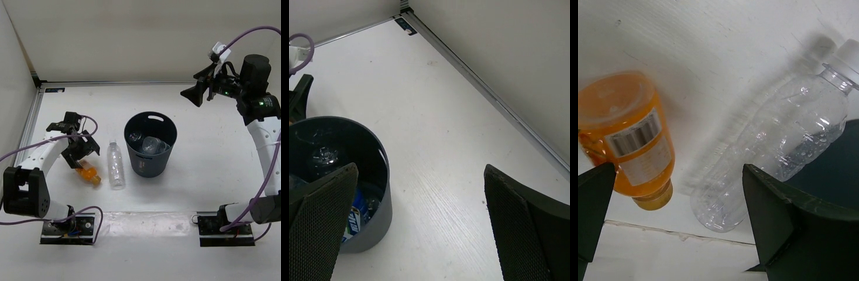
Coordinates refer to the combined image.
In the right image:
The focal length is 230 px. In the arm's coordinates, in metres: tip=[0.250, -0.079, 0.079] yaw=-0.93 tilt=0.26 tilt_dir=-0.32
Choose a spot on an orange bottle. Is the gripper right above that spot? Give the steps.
Orange bottle: at (622, 137)
Spot straight below the gripper: (662, 109)
Gap right in the picture ~ -0.030 m
Gap up in the picture ~ 0.025 m (measured in the arm's xy plane; from this camera angle, the point appears below the landing spot)
Picture right, in the arm's axes = (cos(yaw), sin(yaw)) = (cos(-0.93), sin(-0.93)) = (0.598, -0.802)
Picture up, in the arm's axes = (-sin(yaw), cos(yaw)) = (0.802, 0.598)
Move = gap right * picture right + gap up * picture up = -0.030 * (0.598, -0.802) + 0.025 * (0.802, 0.598) = (0.002, 0.039) m
Target = tip + move = (0.250, -0.079) + (0.002, 0.039) = (0.252, -0.040) m
Distance to move = sqrt(0.002**2 + 0.039**2) = 0.039 m
Lined up (within 0.02 m)? 0.039 >= 0.02, so no
